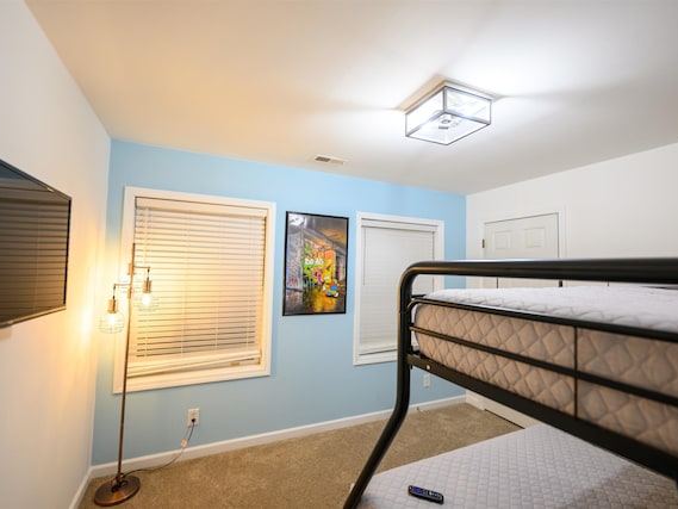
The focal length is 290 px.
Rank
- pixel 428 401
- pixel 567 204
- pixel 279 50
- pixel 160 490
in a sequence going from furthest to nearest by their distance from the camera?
pixel 428 401 → pixel 567 204 → pixel 160 490 → pixel 279 50

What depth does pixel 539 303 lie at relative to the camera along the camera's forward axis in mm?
715

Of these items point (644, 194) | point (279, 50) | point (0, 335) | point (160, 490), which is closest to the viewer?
point (0, 335)

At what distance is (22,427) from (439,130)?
2.36 meters

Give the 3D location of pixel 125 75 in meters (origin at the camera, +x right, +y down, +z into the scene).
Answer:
(-1.02, -0.85, 1.31)

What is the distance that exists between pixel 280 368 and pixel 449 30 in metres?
2.42

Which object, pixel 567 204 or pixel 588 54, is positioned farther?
pixel 567 204

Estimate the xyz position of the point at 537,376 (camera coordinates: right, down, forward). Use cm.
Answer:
(44, 27, 67)

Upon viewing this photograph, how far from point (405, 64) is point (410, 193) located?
1.98 m

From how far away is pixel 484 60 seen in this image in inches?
48.3

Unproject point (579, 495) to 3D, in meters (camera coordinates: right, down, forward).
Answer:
(0.89, 0.90, 1.12)

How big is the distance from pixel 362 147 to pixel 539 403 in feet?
6.08

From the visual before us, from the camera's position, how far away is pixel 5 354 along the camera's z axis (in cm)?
91

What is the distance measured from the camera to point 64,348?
4.52 feet

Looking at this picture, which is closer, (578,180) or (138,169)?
(138,169)

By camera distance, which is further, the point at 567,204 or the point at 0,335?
the point at 567,204

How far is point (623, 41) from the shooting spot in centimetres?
113

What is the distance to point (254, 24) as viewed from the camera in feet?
3.44

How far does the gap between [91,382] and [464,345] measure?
7.54 ft

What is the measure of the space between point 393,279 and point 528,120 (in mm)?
1820

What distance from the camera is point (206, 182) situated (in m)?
2.23

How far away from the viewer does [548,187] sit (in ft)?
8.98

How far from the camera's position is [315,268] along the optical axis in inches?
102
